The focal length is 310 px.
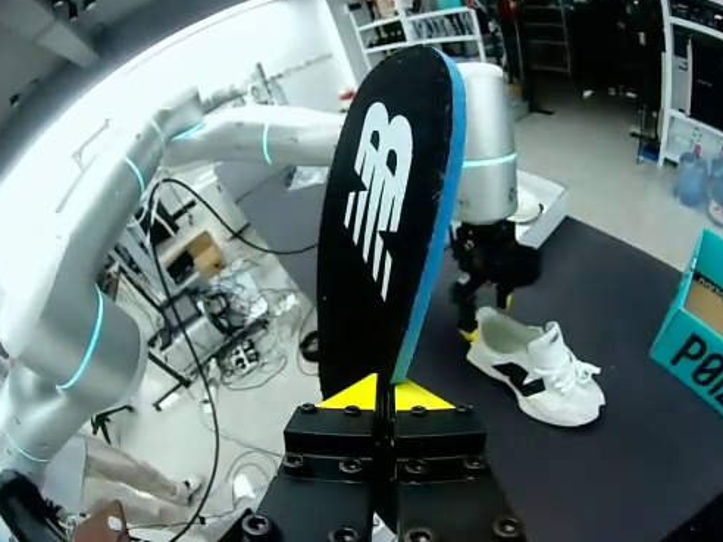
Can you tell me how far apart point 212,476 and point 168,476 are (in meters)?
0.488

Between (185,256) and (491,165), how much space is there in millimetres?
2414

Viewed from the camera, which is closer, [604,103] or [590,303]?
[590,303]

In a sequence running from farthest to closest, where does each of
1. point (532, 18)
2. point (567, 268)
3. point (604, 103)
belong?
point (532, 18) → point (604, 103) → point (567, 268)

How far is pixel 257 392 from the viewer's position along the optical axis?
1625 millimetres

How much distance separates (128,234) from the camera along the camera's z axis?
1.541m

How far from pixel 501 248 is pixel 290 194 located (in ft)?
3.914

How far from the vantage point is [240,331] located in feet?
6.207

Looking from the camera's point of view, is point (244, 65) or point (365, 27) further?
point (365, 27)

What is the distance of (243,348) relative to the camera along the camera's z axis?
1.848 metres

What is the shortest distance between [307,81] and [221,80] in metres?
1.447

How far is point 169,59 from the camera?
292.1cm

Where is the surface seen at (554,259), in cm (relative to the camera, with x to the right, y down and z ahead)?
(46.7, -2.7, 65.2)

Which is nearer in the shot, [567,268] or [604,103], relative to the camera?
[567,268]

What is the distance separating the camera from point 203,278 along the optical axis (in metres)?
2.262

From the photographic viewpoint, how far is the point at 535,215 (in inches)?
28.42

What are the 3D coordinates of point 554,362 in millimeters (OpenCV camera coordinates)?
(299, 145, 404)

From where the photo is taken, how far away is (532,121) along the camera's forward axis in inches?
114.97

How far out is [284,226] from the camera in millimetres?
1195

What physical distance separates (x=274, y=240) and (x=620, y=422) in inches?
46.63

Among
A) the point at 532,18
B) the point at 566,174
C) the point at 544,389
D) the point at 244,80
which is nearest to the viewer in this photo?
the point at 544,389

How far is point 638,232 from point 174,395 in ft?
11.114

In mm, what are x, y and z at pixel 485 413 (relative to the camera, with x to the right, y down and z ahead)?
(216, 257, 482)
